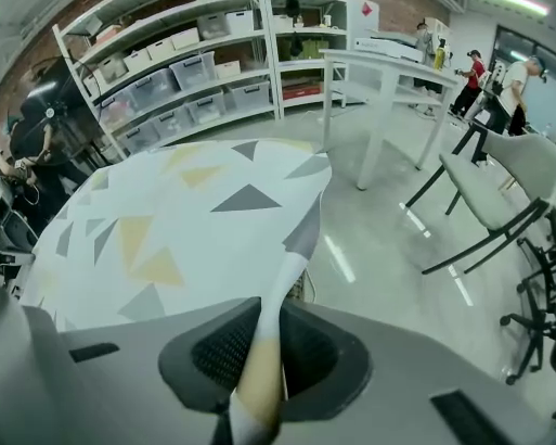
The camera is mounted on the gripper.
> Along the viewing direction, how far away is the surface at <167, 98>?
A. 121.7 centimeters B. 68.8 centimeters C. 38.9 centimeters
A
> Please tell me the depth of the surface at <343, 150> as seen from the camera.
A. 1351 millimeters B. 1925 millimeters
A
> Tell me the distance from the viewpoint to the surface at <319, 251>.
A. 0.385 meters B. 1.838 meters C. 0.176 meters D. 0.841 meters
D
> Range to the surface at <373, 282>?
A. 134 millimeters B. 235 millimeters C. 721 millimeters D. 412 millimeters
C
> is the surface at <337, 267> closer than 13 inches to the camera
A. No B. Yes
A
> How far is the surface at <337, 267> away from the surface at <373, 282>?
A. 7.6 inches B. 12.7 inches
A
